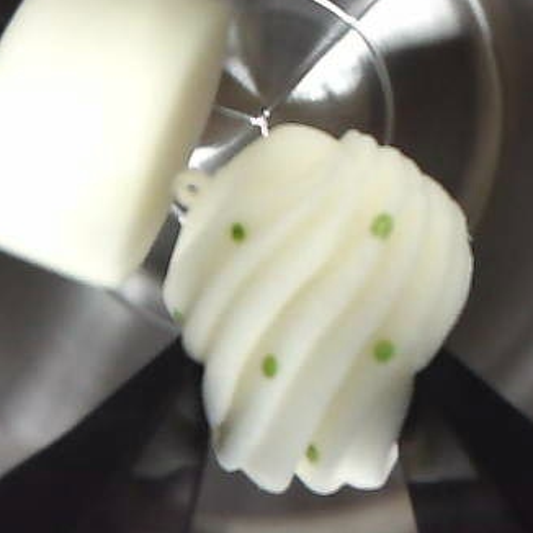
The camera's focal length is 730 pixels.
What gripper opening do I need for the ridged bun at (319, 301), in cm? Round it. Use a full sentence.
The real-world width of the ridged bun at (319, 301) is close to 4 cm.
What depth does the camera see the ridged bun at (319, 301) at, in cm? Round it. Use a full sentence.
The ridged bun at (319, 301) sits 9 cm from the camera.
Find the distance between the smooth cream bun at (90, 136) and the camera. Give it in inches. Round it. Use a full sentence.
Measured from the camera, the smooth cream bun at (90, 136) is 5 in away.
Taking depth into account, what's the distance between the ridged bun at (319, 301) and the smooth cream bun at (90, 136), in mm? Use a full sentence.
The vector from the ridged bun at (319, 301) to the smooth cream bun at (90, 136) has a length of 49 mm.
